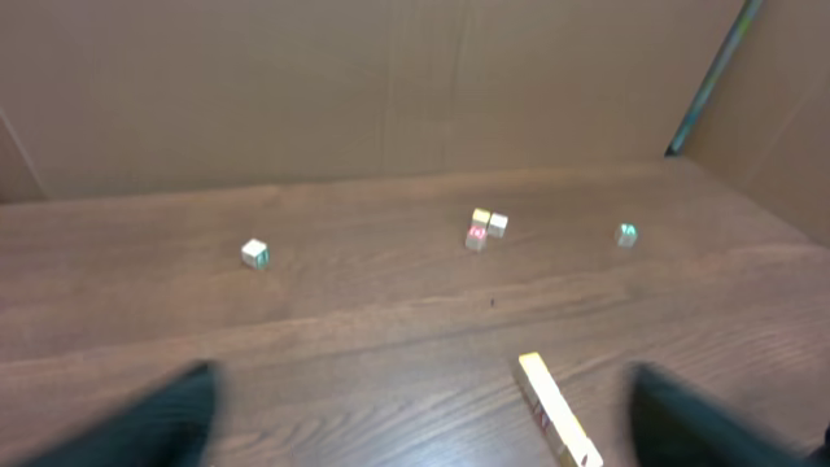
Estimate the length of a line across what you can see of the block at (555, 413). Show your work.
Real size ≈ 4.3 cm
Opposite edges: (538, 424), (568, 406)
Apparent size = sqrt((568 - 538)^2 + (424 - 406)^2) = 35 px
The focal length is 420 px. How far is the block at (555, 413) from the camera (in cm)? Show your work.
Depth = focal length * real size / apparent size = 420 * 4.3 / 35 = 51.6 cm
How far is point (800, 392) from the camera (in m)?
0.60
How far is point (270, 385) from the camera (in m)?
0.53
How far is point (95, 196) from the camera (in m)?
0.80
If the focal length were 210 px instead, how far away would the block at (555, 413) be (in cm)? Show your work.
Depth = focal length * real size / apparent size = 210 * 4.3 / 35 = 25.8 cm
